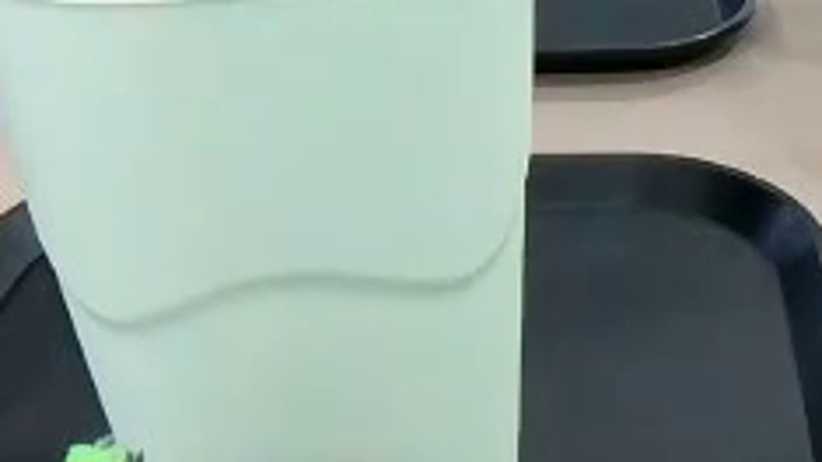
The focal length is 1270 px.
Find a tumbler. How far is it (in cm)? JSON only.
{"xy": [295, 306], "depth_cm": 17.2}
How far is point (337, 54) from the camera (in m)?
0.151
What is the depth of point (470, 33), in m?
0.165
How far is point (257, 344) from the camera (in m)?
0.174
